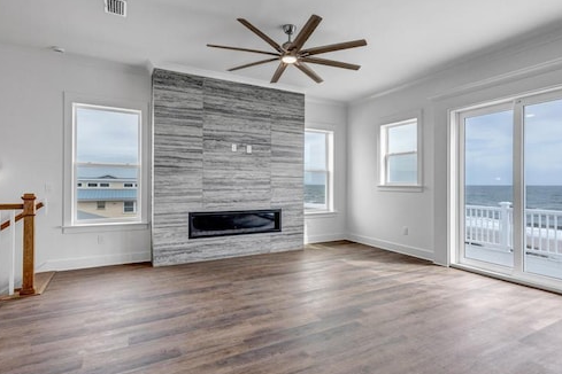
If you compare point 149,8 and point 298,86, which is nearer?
point 149,8

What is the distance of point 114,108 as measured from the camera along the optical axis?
16.6ft

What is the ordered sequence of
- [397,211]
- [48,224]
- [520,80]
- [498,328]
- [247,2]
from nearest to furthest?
[498,328] < [247,2] < [520,80] < [48,224] < [397,211]

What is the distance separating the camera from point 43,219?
468 cm

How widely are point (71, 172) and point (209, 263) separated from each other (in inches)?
91.0

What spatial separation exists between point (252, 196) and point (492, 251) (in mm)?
4048

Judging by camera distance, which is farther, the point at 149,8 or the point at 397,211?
the point at 397,211

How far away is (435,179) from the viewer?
484 cm

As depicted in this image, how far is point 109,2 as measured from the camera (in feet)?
10.7

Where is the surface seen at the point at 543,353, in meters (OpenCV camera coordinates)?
(1.89, 1.20, 2.19)

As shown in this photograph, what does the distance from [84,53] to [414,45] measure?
4.38 m

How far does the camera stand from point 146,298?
351cm

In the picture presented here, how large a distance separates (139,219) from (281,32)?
348 centimetres

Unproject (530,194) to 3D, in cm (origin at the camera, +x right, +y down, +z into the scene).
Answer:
(308, 9, 377)

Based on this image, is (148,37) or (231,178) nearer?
(148,37)

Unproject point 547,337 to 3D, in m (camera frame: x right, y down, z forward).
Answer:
(2.13, 1.20, 2.43)

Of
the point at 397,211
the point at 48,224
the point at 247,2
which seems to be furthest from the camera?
the point at 397,211

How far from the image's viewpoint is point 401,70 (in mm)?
4820

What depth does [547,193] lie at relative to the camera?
3.72m

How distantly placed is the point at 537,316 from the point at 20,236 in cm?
609

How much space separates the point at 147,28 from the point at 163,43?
1.30ft

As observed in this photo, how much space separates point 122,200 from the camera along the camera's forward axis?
16.9 feet

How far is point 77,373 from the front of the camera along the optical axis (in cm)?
219
